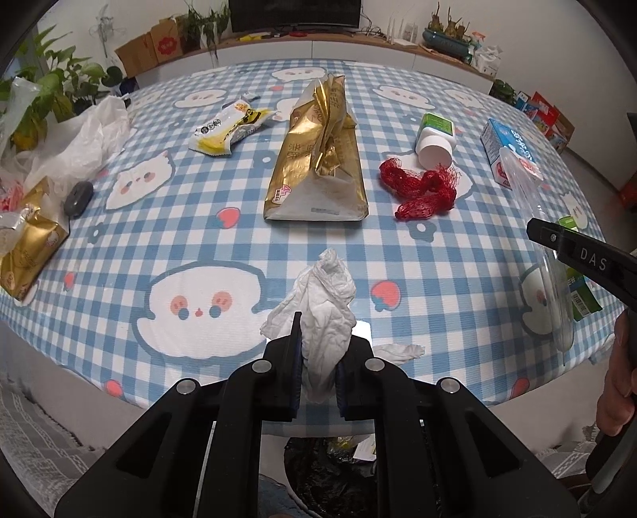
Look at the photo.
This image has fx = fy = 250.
Weighing the spot at pixel (x=178, y=318) against the spot at pixel (x=486, y=185) for camera distance, the nearer is the spot at pixel (x=178, y=318).
The spot at pixel (x=161, y=194) lies at roughly 216 mm from the camera.
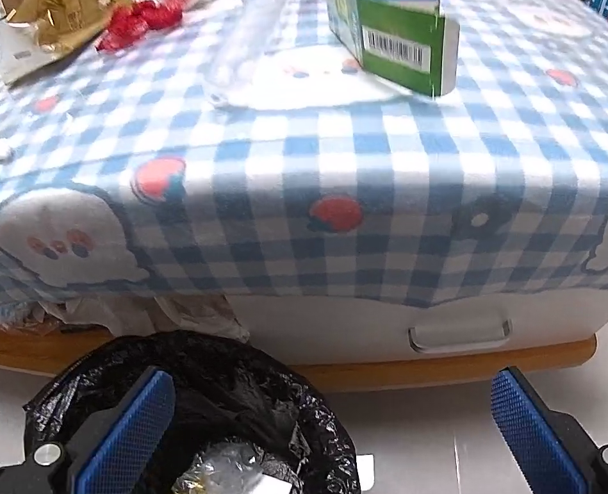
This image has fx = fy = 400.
Weighing the spot at pixel (x=380, y=50) against the spot at pixel (x=292, y=387) for camera distance, the nearer is the spot at pixel (x=380, y=50).
The spot at pixel (x=103, y=383) lies at roughly 323 mm from the camera.
